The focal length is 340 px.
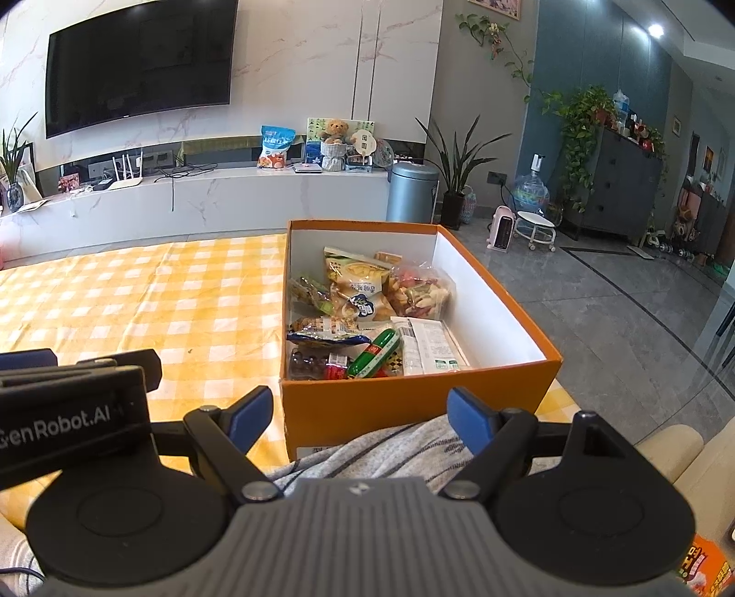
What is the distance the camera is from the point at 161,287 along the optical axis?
1.512ft

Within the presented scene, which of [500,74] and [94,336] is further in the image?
[500,74]

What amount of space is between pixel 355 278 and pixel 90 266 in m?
0.52

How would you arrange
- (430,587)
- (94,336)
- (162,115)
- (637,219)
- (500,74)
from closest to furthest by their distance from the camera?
(430,587), (94,336), (162,115), (500,74), (637,219)

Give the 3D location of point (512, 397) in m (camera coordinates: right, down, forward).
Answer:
(0.112, 0.066, 0.235)

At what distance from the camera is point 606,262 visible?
1.92m

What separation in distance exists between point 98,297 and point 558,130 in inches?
106.12

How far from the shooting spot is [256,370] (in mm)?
345

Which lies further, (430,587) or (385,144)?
(385,144)

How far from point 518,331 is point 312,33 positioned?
6.241 feet

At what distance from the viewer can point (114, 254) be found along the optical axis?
543 mm

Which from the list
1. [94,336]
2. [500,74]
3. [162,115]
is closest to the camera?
[94,336]

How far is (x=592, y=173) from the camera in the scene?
6.335 ft

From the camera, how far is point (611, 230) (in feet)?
7.38

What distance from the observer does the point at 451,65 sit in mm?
1656

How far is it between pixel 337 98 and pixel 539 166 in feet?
4.58

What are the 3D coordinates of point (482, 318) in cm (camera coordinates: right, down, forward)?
(12.6, 1.0, 35.1)

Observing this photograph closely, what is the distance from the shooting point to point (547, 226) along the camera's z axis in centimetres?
182.1

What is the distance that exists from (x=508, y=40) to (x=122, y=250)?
2.39 metres

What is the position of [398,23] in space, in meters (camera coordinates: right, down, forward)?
(0.200, -1.623, 1.441)

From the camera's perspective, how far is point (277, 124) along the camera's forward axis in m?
1.65

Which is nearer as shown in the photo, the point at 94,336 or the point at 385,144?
the point at 94,336

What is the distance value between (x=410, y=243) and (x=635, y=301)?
178.9cm
